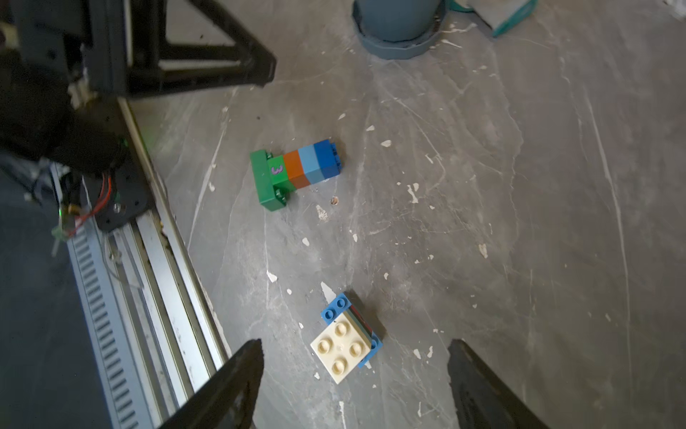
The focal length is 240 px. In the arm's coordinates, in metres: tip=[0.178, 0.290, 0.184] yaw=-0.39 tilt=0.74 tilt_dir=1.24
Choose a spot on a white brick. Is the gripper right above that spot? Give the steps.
White brick: at (341, 347)
Going straight down, the gripper lands at: (357, 324)
Error right in the picture: about -0.011 m
Error up in the picture: about -0.014 m
Picture right, in the arm's axes = (cos(yaw), sin(yaw)) = (cos(-0.39), sin(-0.39)) = (0.925, -0.380)
Picture up, in the arm's axes = (-sin(yaw), cos(yaw)) = (0.380, 0.925)
Move = error right * picture right + error up * picture up = -0.011 * (0.925, -0.380) + (-0.014) * (0.380, 0.925) = (-0.015, -0.009) m
Target = tip + move = (0.178, 0.290) + (-0.015, -0.009) = (0.163, 0.281) m
Length of the move = sqrt((-0.015)^2 + (-0.009)^2) = 0.017 m
Lined up (within 0.02 m)? 0.017 < 0.02, so yes
